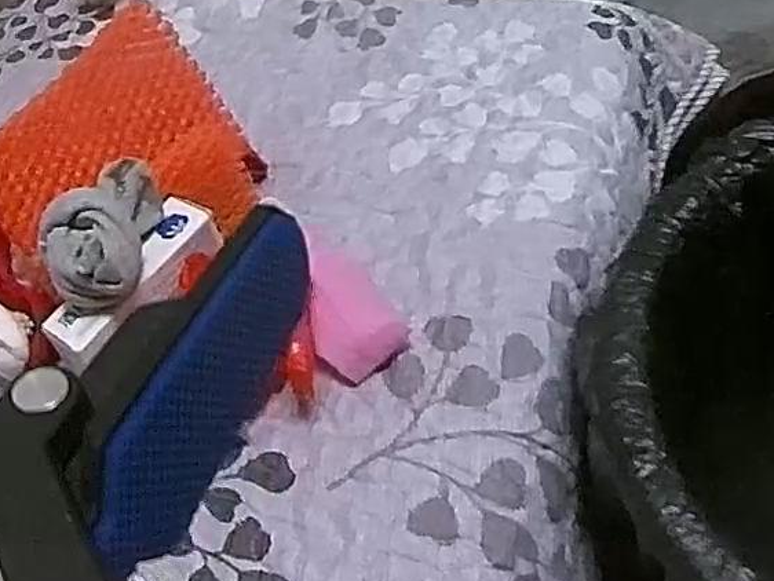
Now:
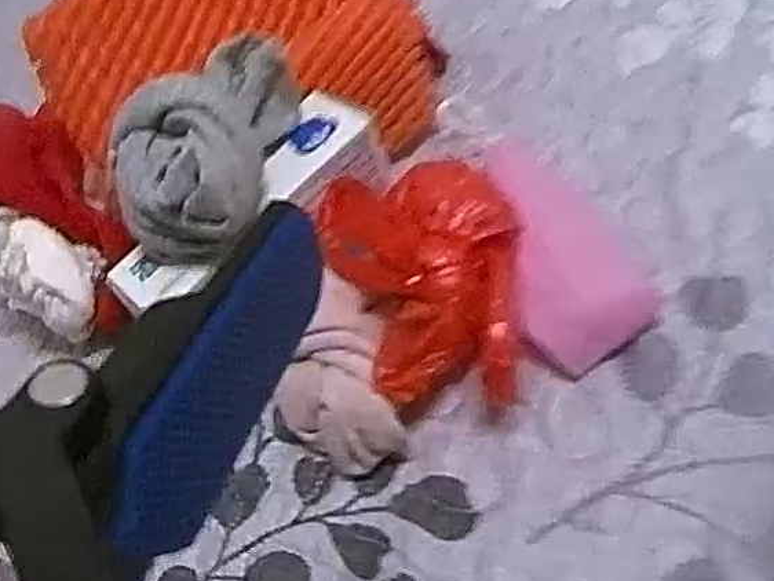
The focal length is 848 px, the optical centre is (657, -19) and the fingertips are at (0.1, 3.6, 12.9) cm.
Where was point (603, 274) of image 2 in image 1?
[370, 315]
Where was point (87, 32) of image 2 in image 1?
[12, 159]
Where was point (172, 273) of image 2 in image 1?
[87, 321]
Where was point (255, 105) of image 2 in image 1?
[133, 206]
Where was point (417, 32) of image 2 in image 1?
[242, 149]
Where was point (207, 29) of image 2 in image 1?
[94, 155]
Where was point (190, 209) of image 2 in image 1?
[99, 276]
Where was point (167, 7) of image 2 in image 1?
[66, 140]
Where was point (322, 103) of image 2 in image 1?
[177, 204]
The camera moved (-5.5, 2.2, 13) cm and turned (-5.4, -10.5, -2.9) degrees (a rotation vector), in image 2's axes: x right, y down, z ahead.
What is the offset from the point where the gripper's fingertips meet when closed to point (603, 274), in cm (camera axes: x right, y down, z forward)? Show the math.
Match in image 1: (370, 315)
Lens distortion: too large to triangulate
Estimated depth ≈ 25.2 cm
Right of the camera ≈ -1.7 cm
Down from the camera ≈ 9.1 cm
From the fingertips = (right, down, depth) − fingertips = (-1.7, 9.1, 25.2) − (0.1, 3.6, 12.9) = (-1.8, 5.5, 12.3) cm
Between the fingers? no
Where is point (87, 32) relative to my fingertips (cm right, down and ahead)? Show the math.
Match in image 1: (12, 159)
Lens distortion: too large to triangulate
Estimated depth ≈ 25.0 cm
Right of the camera ≈ -20.2 cm
Down from the camera ≈ 1.8 cm
From the fingertips = (right, down, depth) − fingertips = (-20.2, 1.8, 25.0) − (0.1, 3.6, 12.9) = (-20.3, -1.8, 12.1) cm
Between the fingers? no
